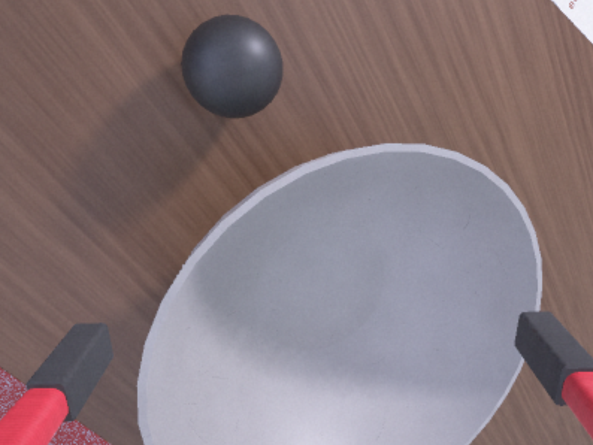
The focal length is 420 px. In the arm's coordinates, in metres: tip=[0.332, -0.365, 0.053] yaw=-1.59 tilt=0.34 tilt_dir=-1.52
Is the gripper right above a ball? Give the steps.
Ball: at (232, 66)
Going straight down, the gripper lands at: (246, 218)
Error right in the picture ~ -0.004 m
Error up in the picture ~ 0.064 m
Picture right, in the arm's axes = (cos(yaw), sin(yaw)) = (cos(-1.59), sin(-1.59)) = (-0.019, -1.000)
Picture up, in the arm's axes = (-sin(yaw), cos(yaw)) = (1.000, -0.019)
Move = error right * picture right + error up * picture up = -0.004 * (-0.019, -1.000) + 0.064 * (1.000, -0.019) = (0.064, 0.003) m
New position = tip + move = (0.332, -0.365) + (0.064, 0.003) = (0.396, -0.362) m
Distance to move = sqrt(0.064**2 + 0.003**2) = 0.064 m
Lined up (within 0.02 m)? 0.064 >= 0.02, so no
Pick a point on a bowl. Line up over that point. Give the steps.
Bowl: at (342, 321)
Going straight down, the gripper lands at: (246, 218)
Error right in the picture ~ 0.057 m
Error up in the picture ~ -0.081 m
Picture right, in the arm's axes = (cos(yaw), sin(yaw)) = (cos(-1.59), sin(-1.59)) = (-0.019, -1.000)
Picture up, in the arm's axes = (-sin(yaw), cos(yaw)) = (1.000, -0.019)
Move = error right * picture right + error up * picture up = 0.057 * (-0.019, -1.000) + (-0.081) * (1.000, -0.019) = (-0.082, -0.055) m
New position = tip + move = (0.332, -0.365) + (-0.082, -0.055) = (0.250, -0.420) m
Distance to move = sqrt((-0.082)**2 + (-0.055)**2) = 0.099 m
Already lined up (within 0.02 m)? 0.099 >= 0.02, so no
